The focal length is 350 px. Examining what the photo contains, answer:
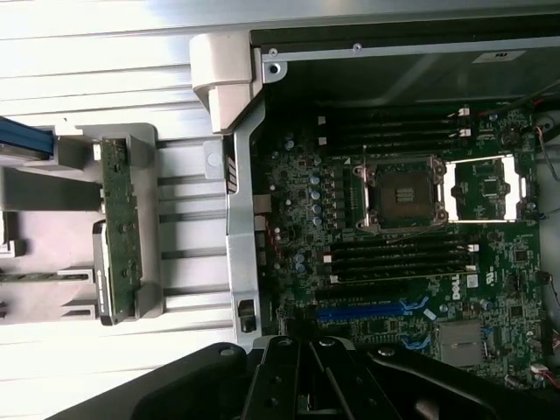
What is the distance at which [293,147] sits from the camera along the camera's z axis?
1.152ft

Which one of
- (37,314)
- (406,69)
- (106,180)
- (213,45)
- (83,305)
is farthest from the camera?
(37,314)

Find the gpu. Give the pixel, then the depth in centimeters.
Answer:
(118,233), 30.2 centimeters

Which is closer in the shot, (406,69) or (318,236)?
(406,69)

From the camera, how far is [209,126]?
36.7 cm

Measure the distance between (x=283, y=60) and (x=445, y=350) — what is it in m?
0.326

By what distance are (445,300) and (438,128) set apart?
17.9 centimetres

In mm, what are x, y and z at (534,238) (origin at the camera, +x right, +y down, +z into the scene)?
(270, 26, 360)

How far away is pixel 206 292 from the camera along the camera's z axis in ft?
1.215

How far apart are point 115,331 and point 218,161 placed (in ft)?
0.864

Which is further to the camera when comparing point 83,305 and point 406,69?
point 83,305

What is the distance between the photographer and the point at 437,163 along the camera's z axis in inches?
13.81

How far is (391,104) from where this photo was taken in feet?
1.134

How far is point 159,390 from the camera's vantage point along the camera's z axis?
0.080m

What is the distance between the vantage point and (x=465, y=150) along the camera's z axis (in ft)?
1.163

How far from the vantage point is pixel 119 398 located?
3.01 inches

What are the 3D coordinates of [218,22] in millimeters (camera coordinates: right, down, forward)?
(-65, -205, 364)

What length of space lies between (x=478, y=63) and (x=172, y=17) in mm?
300
